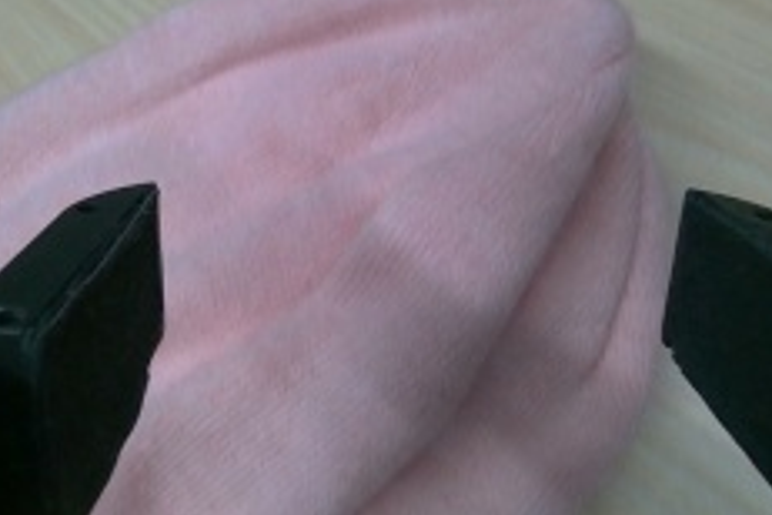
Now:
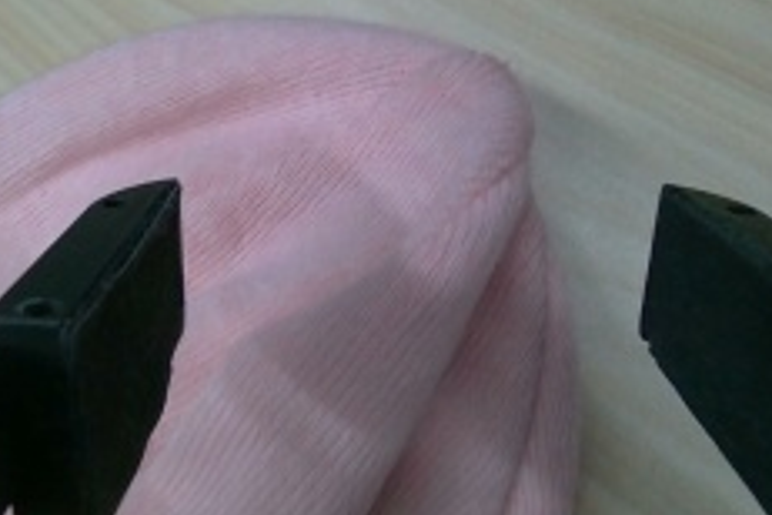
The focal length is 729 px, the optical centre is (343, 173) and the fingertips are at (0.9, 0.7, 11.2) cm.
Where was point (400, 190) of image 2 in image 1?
[521, 81]
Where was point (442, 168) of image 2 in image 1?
[558, 64]
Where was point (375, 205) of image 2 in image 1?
[499, 94]
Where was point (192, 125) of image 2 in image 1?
[332, 38]
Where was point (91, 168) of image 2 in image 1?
[241, 73]
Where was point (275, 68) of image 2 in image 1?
out of view
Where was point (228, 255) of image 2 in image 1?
[367, 140]
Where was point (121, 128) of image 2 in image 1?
[274, 37]
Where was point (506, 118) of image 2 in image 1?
[611, 25]
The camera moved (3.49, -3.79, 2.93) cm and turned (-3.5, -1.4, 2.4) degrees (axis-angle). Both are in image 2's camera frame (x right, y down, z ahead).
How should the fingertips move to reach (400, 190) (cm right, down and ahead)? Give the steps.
Match in image 1: (521, 81)
Lens distortion: small
With the camera's turn undone = (521, 81) rotated by (3.5, 1.4, -2.4) degrees = (537, 27)
Shift in y = 27 - 190 = -163 px
Pixels from centre = 27 - 173 = -146 px
Depth = (focal length * move down - pixels from centre * move ahead) / shift = (729 * (-3.79) - (-146) * 2.93) / (-163) = (-2762.91 - (-427.78)) / (-163) = -2335.13 / (-163) = 14.3 cm
Right of the camera = (x - centre x) * depth / focal length = (400 - 343) * 14.3 / 729 = 1.1 cm
Down from the camera = (y - centre y) * depth / focal length = (190 - 173) * 14.3 / 729 = 0.3 cm
Offset = (right, down, depth) - fingertips = (1.1, 0.3, 14.3) - (0.9, 0.7, 11.2) = (0.2, -0.4, 3.1) cm
Between the fingers? no
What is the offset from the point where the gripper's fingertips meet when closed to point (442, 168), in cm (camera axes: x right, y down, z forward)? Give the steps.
Match in image 1: (558, 64)
Lens distortion: small
With the camera's turn undone = (558, 64) rotated by (3.5, 1.4, -2.4) degrees = (574, 7)
Shift in y = 7 - 168 = -161 px
Pixels from centre = 7 - 173 = -166 px
Depth = (focal length * move down - pixels from centre * move ahead) / shift = (729 * (-3.79) - (-166) * 2.93) / (-161) = (-2762.91 - (-486.38)) / (-161) = -2276.53 / (-161) = 14.1 cm
Right of the camera = (x - centre x) * depth / focal length = (442 - 343) * 14.1 / 729 = 1.9 cm
Down from the camera = (y - centre y) * depth / focal length = (168 - 173) * 14.1 / 729 = -0.1 cm
Offset = (right, down, depth) - fingertips = (1.9, -0.1, 14.1) - (0.9, 0.7, 11.2) = (1.0, -0.8, 2.9) cm
Between the fingers? no
